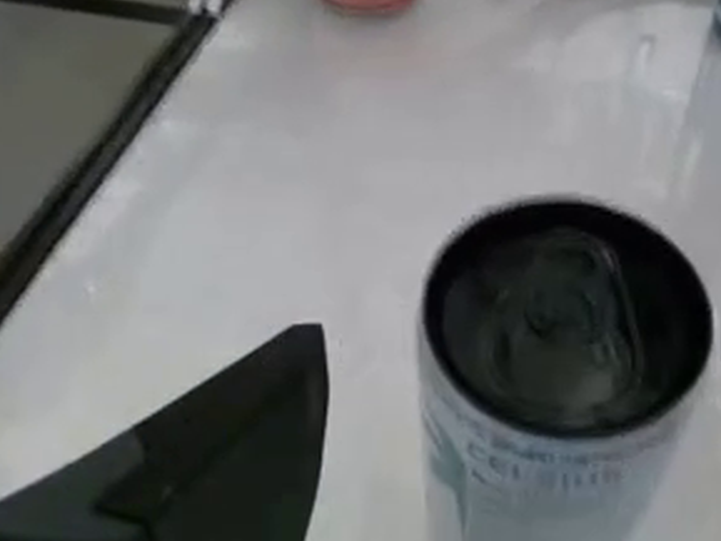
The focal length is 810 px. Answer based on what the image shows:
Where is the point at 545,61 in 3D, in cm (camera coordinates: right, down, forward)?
(10.1, -11.5, 43.3)

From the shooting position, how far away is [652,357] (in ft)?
0.455

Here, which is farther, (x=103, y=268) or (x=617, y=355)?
(x=103, y=268)

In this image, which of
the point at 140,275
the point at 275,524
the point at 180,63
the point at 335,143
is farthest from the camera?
the point at 180,63

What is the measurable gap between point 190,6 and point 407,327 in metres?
0.265

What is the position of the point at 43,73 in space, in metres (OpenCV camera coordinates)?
(-0.629, -0.398, 1.708)

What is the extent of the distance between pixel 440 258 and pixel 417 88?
11.41 inches

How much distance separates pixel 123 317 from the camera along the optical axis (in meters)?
0.355

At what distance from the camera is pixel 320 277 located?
14.05 inches

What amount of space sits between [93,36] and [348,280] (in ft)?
5.247

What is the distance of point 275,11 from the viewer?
1.582 feet

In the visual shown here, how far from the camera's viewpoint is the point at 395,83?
43.2cm

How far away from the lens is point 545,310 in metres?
0.147

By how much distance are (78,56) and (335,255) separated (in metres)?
1.541

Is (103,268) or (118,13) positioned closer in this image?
(103,268)

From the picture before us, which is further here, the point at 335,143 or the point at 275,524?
the point at 335,143

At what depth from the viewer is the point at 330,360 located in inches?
13.04

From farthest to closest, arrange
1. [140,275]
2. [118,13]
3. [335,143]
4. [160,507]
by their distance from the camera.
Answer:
[118,13] → [335,143] → [140,275] → [160,507]

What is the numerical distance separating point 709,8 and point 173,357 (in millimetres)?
353

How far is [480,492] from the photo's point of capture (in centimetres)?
15.7

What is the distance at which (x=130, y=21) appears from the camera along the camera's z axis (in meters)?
1.790

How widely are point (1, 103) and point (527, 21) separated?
4.768 feet

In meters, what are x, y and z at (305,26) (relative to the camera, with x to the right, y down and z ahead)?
(-0.031, -0.141, 0.471)
